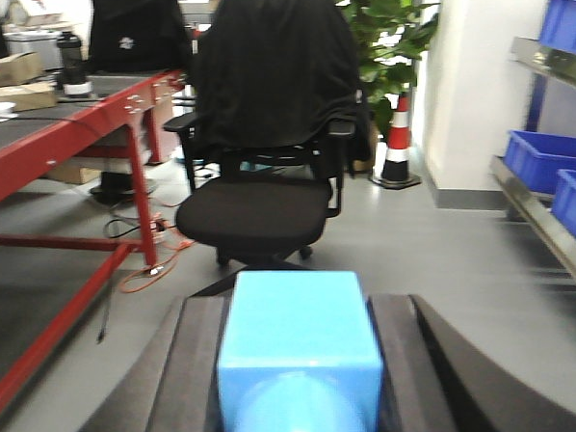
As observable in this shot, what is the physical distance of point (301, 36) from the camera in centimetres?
162.0

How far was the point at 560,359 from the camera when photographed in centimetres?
154.5

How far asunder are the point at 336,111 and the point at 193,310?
1.60m

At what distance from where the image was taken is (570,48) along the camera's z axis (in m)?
1.57

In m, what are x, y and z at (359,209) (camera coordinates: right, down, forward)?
(0.378, -0.034, 2.528)

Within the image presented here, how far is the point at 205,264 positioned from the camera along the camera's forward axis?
2.07 m

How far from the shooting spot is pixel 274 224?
4.861 feet

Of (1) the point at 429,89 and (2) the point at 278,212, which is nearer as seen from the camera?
(2) the point at 278,212

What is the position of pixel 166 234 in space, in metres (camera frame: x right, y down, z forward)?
(-0.590, 0.090, 2.329)

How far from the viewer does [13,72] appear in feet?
5.79

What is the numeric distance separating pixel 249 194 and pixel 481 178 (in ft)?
4.34

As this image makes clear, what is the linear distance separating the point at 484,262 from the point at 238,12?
4.622ft

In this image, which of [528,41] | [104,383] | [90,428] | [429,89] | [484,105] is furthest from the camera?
[429,89]

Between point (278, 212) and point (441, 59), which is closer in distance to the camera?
point (278, 212)

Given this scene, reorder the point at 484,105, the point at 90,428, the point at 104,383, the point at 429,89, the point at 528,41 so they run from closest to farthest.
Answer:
the point at 90,428 < the point at 104,383 < the point at 528,41 < the point at 484,105 < the point at 429,89

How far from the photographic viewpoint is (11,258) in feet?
7.07

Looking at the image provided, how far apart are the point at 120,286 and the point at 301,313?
199.2cm

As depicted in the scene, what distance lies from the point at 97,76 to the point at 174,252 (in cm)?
81.4

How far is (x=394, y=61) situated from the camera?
275.7cm

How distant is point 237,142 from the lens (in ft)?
5.76

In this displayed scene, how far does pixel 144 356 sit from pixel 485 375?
0.204ft

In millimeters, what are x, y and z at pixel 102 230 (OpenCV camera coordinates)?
(-905, 72, 2362)
